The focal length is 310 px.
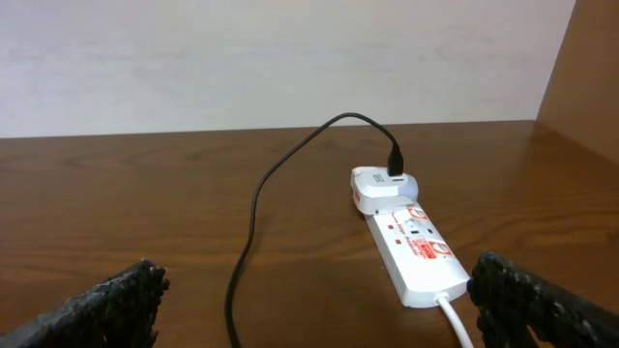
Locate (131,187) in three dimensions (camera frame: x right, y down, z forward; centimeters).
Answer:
(-24.9, 2.1, 44.2)

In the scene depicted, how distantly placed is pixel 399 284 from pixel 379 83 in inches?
16.63

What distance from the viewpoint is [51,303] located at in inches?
11.05

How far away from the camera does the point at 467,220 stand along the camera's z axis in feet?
1.258

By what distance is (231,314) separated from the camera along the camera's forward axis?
0.270 meters

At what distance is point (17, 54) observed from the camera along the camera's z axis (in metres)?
0.510

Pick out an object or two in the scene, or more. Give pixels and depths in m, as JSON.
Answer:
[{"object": "white wall", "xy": [271, 58], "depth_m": 0.558}, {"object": "socket", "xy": [411, 246], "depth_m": 0.307}]

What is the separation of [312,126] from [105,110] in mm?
386

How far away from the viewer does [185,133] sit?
602 millimetres

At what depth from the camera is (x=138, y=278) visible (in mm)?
87

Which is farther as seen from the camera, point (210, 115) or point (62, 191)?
point (210, 115)

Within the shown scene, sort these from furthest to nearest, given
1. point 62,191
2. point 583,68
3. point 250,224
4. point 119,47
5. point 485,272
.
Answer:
point 583,68 > point 119,47 > point 62,191 > point 250,224 > point 485,272

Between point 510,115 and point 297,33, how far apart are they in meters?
0.484

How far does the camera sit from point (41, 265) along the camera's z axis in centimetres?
31.9

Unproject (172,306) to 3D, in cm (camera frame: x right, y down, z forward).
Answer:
(-12.0, 12.0, 27.9)

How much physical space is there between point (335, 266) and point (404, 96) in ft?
1.383

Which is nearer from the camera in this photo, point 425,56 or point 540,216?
point 540,216

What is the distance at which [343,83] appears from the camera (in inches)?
23.40
